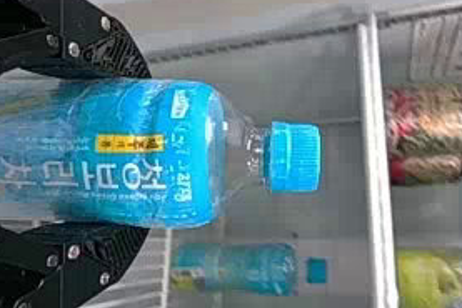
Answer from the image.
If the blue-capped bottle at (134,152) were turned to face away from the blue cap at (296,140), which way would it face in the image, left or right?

left

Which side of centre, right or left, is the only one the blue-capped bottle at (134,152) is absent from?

right

